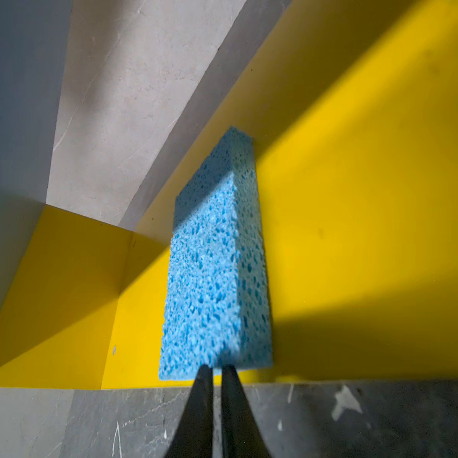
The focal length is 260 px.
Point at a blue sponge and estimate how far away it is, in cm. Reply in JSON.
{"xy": [215, 313], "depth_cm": 10.1}
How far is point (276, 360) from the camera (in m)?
0.094
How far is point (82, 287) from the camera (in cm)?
32.9
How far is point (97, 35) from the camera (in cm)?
34.4
